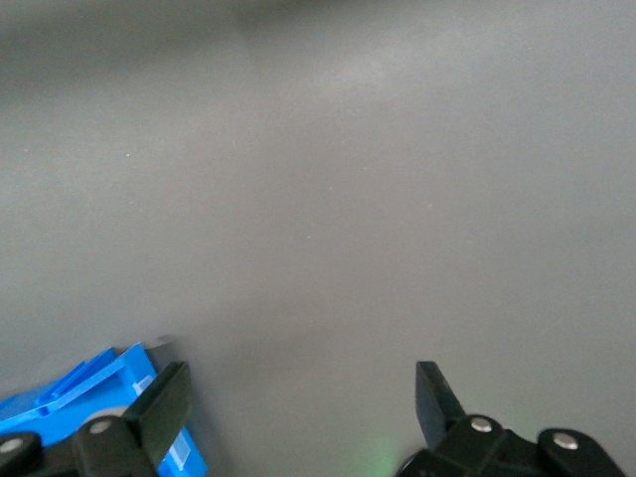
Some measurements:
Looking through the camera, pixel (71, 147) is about 56.1 centimetres away.
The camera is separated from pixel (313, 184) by 57.8 centimetres.
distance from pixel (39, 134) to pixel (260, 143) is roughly 32.4 centimetres
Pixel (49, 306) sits 61.0 centimetres from the camera.
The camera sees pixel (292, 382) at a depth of 64.5 centimetres.
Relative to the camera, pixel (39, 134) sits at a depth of 55.6 centimetres.
